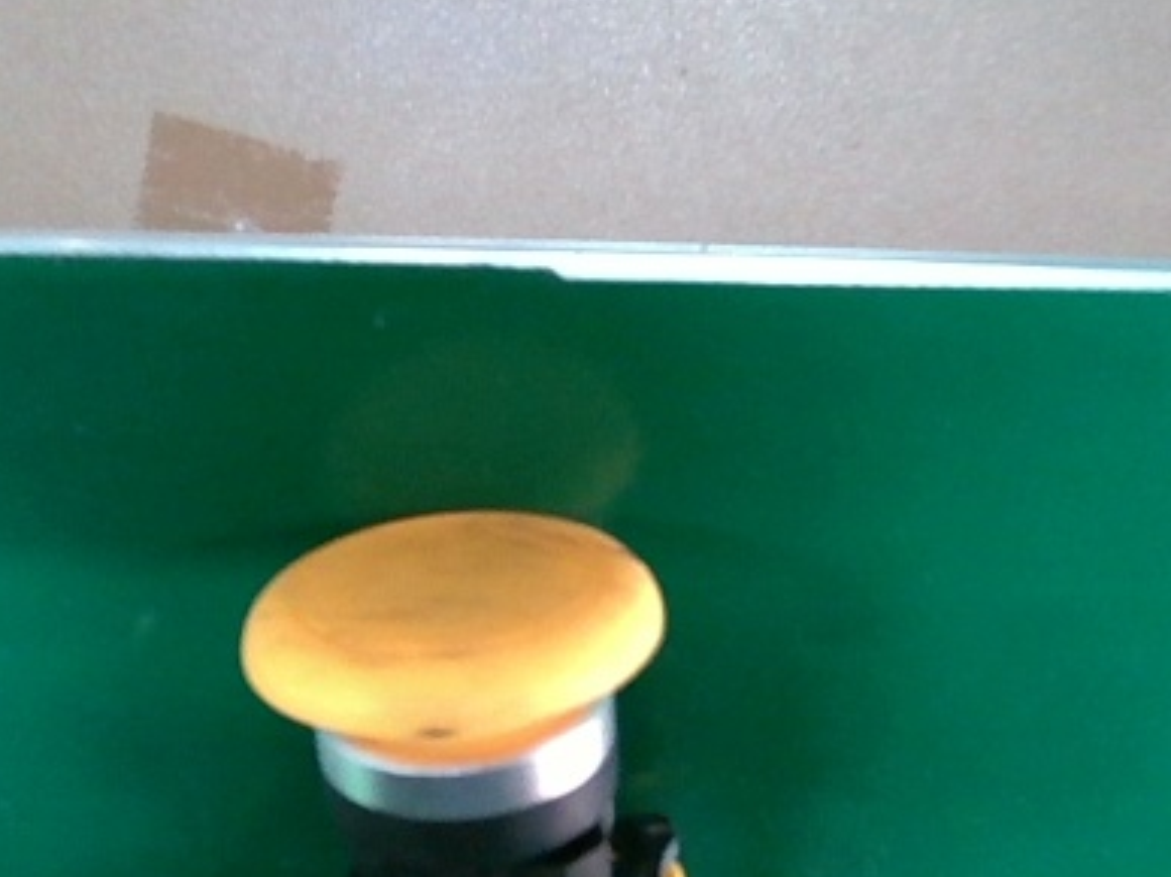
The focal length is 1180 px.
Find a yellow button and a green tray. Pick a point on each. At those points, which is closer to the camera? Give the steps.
Yellow button: at (434, 639), depth ≈ 11.2 cm
Green tray: at (1087, 700), depth ≈ 13.4 cm
Comparison: 11.2 < 13.4
Answer: yellow button
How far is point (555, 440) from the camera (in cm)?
12.3
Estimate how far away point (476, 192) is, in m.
0.18
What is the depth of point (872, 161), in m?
0.18
